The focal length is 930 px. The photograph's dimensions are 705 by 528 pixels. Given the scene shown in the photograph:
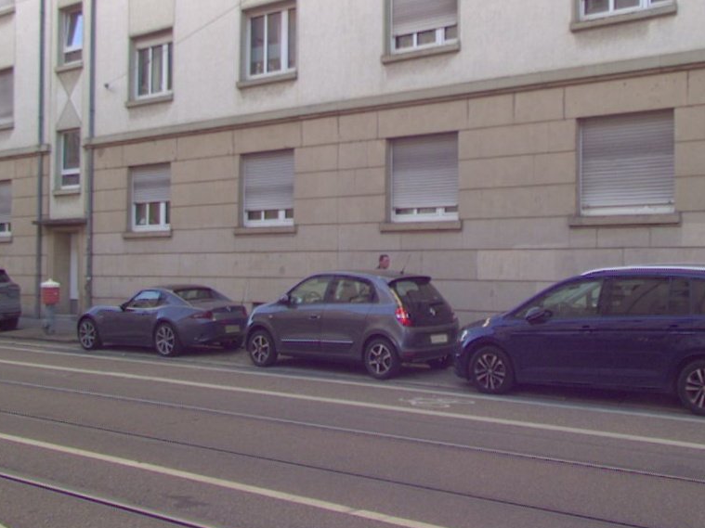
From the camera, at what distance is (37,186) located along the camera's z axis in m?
26.1

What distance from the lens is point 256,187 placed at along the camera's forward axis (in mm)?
20760

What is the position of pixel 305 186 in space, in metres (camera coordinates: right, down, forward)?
(-0.98, -1.57, 19.48)

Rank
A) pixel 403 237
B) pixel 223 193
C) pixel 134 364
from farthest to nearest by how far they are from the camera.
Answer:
1. pixel 223 193
2. pixel 403 237
3. pixel 134 364

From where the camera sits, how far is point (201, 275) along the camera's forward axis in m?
21.6

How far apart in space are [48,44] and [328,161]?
36.6 feet

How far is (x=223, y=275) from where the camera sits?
21091 millimetres

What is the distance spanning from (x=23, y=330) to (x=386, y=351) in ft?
42.7

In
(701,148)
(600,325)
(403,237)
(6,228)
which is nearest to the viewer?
(600,325)

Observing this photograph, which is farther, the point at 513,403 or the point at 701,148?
the point at 701,148

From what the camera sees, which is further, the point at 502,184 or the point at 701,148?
the point at 502,184

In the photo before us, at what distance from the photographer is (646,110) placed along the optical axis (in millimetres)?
14851

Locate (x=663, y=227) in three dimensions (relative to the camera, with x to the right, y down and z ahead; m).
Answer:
(4.94, -0.56, 14.53)

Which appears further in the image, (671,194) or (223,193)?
(223,193)

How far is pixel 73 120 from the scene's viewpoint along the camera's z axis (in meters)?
25.1

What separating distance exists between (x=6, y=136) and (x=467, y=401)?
20435 millimetres

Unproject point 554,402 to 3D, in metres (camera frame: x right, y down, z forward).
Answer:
(2.47, 1.64, 11.28)

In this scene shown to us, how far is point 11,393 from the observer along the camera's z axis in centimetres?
1132

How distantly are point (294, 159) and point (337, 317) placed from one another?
6.65m

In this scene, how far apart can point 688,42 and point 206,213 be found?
11487 mm

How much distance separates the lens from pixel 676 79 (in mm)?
14394

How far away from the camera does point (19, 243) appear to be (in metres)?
26.7

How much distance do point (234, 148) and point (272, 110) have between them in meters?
1.37
